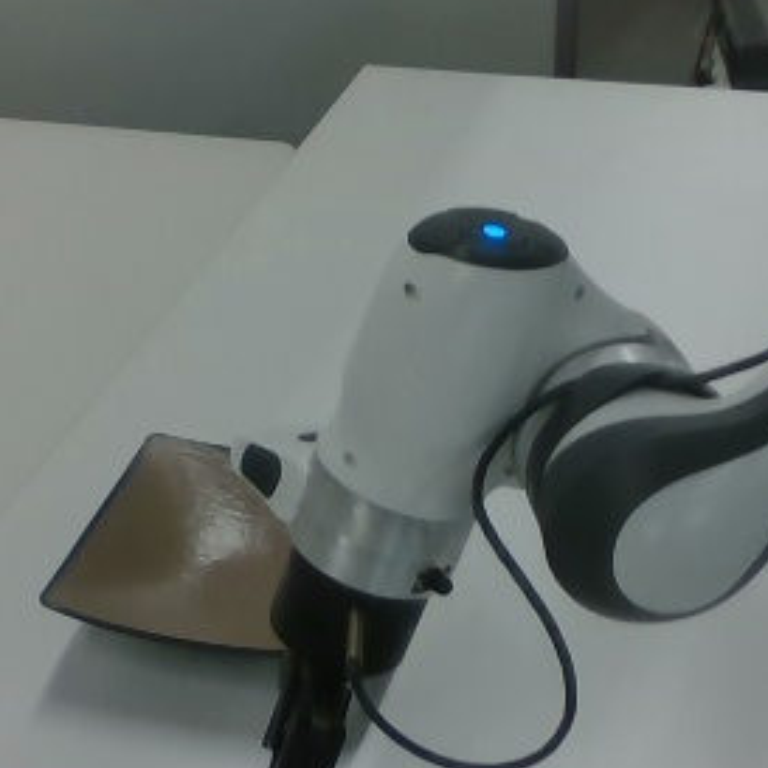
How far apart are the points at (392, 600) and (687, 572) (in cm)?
17.0
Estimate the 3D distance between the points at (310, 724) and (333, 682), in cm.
2.8
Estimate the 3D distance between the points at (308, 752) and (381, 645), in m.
0.064
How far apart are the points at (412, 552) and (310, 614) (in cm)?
6.6
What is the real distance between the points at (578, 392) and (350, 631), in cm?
16.4
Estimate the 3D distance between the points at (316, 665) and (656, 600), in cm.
18.9
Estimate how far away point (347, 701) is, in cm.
88.5
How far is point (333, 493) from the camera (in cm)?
81.1
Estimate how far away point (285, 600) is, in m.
0.858
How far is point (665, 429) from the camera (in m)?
0.727
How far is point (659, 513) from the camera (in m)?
0.715
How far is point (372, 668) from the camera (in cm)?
85.6
